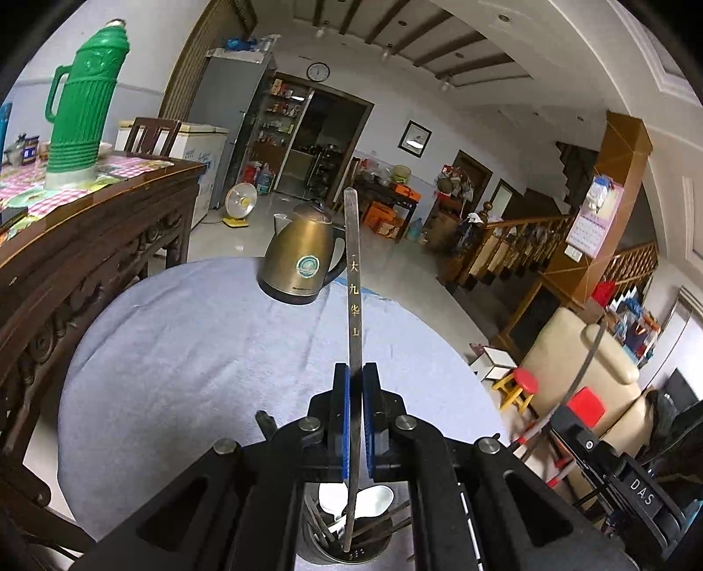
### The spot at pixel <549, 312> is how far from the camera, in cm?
189.6

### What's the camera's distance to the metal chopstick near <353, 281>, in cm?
11.5

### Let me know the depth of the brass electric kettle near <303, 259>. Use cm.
56.0

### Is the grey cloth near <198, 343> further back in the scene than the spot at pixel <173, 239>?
nope

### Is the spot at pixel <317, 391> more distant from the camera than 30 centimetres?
yep

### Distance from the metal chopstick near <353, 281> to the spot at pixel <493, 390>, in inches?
77.4

